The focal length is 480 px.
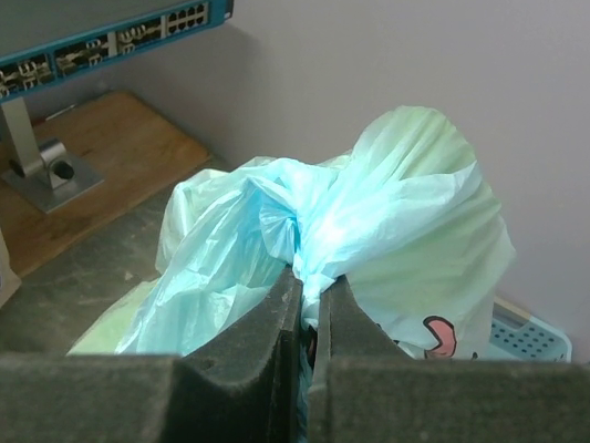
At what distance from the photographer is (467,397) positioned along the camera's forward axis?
0.031 metres

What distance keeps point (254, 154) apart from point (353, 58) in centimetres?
27.3

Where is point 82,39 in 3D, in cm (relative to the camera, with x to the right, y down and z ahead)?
(-20.2, -17.4, 47.1)

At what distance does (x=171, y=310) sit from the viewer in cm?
13.5

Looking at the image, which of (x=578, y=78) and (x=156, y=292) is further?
(x=578, y=78)

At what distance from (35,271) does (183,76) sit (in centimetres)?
37.0

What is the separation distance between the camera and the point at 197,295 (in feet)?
0.454

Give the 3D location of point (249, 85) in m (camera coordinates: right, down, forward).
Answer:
(-0.066, -0.203, 0.723)

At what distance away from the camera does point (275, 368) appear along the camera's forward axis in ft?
0.235

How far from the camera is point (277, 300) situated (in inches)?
4.29

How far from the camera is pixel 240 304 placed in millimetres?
142

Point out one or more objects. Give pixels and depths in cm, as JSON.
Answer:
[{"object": "blue basket", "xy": [526, 338], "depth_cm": 67.0}]

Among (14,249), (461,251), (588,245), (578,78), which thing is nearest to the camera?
(461,251)

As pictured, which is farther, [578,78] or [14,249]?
[14,249]

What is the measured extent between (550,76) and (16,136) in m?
0.628

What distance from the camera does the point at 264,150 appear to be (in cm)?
78.5

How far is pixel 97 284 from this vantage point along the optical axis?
0.659 metres

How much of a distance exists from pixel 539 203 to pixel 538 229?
0.040 metres
